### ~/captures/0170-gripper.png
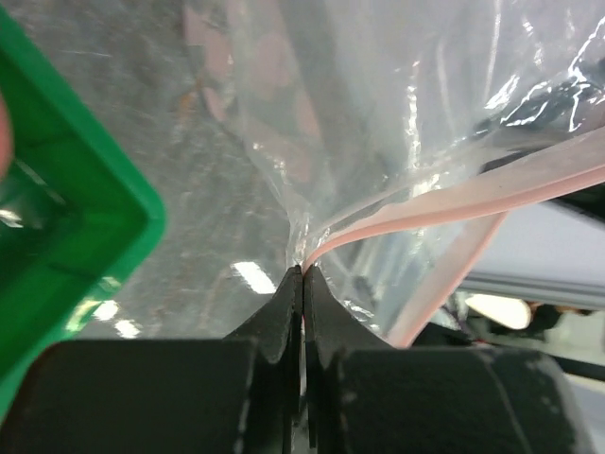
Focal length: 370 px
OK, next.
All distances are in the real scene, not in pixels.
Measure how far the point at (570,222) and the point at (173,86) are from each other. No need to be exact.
about 580 millimeters
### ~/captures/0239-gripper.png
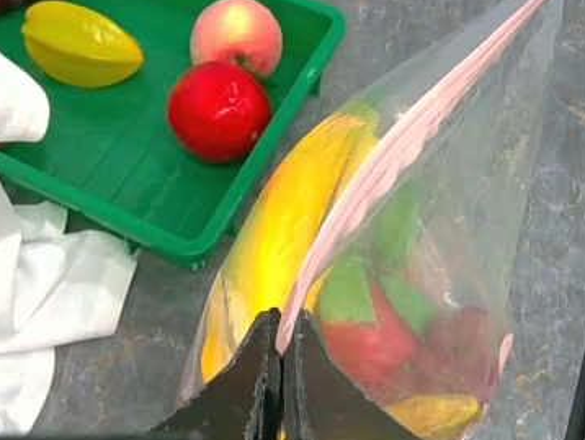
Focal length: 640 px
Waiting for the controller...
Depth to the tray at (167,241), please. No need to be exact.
about 413 millimeters
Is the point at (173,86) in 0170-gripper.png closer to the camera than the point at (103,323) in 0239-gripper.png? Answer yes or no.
yes
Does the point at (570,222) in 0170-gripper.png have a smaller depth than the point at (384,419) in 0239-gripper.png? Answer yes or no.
no
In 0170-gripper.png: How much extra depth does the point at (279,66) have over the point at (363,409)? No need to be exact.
about 199 millimeters
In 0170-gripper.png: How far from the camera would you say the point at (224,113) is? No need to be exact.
about 299 millimeters
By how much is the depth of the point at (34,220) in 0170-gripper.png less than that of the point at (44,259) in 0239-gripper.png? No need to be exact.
244 millimeters
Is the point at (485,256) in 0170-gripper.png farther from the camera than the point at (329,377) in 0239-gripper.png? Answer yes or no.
yes
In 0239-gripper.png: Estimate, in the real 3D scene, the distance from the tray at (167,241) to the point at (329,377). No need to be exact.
about 324 millimeters
